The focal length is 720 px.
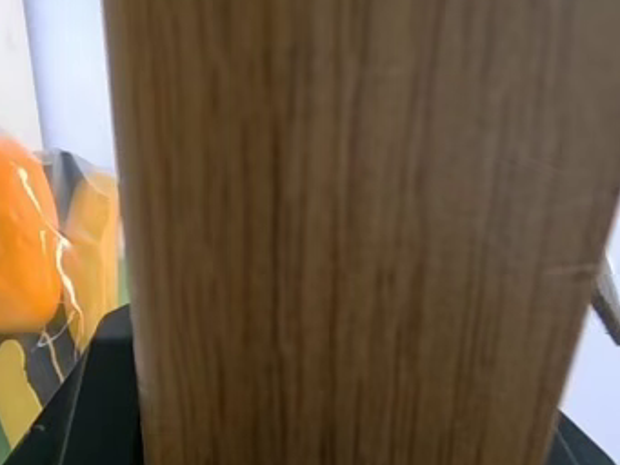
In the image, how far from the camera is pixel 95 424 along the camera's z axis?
65 mm

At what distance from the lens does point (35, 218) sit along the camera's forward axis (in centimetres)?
29.9

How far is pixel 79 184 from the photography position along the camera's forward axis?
34.6 cm

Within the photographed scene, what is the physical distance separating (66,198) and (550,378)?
0.310m

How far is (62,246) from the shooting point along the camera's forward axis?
1.010 ft

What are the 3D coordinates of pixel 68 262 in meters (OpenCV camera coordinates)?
(-0.107, 0.013, 0.307)

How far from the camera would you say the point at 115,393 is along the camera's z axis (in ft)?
0.224

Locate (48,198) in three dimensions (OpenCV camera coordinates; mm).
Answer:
(-119, -15, 316)

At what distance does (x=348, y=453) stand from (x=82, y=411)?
2.7 centimetres

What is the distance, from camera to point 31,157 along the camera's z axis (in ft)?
1.064

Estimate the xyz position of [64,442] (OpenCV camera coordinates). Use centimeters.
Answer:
(-2.2, 1.9, 6.3)

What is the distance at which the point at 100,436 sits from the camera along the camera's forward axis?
6.3 centimetres

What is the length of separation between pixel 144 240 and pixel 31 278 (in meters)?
0.263

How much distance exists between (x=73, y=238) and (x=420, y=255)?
0.943ft

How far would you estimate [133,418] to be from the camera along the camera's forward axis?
0.215 feet

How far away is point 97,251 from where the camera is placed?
318 mm

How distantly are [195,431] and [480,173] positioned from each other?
28 mm
